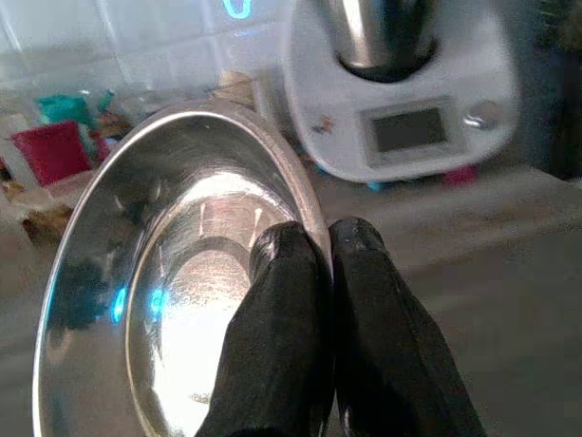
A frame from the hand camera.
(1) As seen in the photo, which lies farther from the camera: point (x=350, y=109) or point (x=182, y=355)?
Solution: point (x=350, y=109)
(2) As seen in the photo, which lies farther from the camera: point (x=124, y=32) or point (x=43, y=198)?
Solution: point (x=124, y=32)
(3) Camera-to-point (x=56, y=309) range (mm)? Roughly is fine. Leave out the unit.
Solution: 168
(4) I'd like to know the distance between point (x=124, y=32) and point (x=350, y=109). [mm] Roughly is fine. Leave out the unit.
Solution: 440
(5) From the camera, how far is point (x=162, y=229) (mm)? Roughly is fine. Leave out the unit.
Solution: 179
